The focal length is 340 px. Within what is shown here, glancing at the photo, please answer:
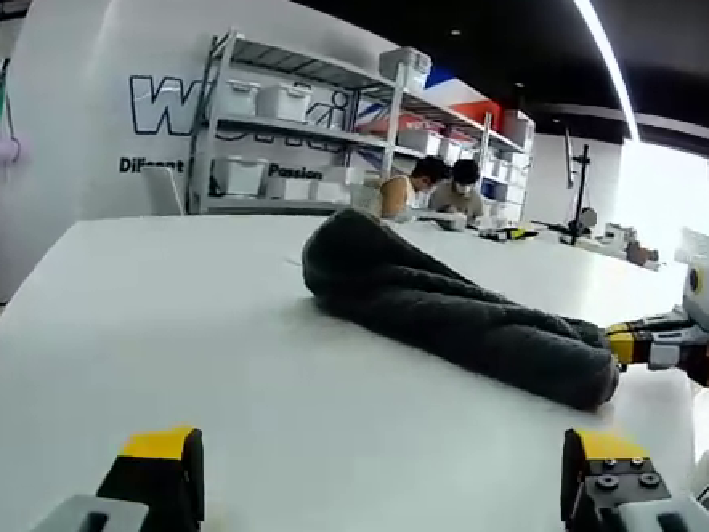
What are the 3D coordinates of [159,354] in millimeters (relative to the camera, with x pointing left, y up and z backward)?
(162, -70, -238)

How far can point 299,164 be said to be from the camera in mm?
2924

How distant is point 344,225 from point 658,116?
19.457ft

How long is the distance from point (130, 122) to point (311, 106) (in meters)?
1.59

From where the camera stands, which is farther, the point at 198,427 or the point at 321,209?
the point at 321,209

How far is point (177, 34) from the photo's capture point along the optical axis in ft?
6.14

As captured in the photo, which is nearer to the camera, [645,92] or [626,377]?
[626,377]

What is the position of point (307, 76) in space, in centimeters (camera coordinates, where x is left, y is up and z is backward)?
(45.3, 164.4, -260.5)

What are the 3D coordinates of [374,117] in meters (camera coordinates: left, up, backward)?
(-0.171, 1.510, -3.223)

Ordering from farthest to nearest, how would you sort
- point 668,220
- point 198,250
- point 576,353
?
point 668,220 → point 198,250 → point 576,353

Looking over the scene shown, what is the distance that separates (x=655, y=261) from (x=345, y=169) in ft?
10.95

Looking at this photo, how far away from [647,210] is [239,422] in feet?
21.56

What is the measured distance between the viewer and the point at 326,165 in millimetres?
3099

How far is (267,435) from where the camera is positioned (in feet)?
0.58

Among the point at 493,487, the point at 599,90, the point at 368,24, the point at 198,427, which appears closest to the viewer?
the point at 493,487

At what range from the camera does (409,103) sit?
9.999 ft

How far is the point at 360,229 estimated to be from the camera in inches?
13.95

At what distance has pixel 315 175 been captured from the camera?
3048mm

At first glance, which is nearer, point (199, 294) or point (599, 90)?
point (199, 294)

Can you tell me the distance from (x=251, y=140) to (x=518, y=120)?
4.16 meters

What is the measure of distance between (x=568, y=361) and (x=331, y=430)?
0.614ft

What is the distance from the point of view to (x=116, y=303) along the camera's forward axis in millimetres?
310

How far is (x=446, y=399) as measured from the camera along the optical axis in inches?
9.08
